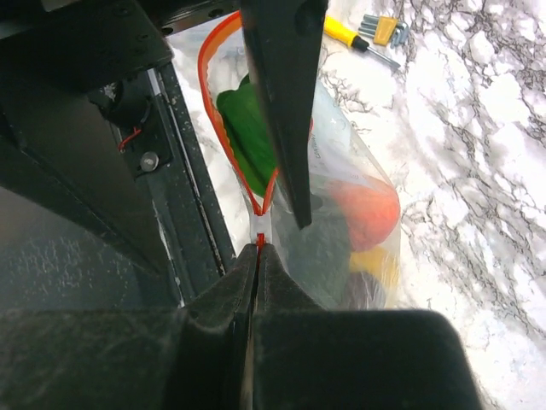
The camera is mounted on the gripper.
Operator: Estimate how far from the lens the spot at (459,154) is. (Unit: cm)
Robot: around 37 cm
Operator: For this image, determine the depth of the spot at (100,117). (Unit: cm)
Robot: around 13 cm
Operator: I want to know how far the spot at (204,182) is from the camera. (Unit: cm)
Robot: around 47 cm
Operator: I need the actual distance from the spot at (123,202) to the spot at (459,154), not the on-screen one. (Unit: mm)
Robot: around 368 mm
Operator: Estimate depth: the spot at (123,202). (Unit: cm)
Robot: around 12 cm
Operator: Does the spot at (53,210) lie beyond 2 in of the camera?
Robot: yes
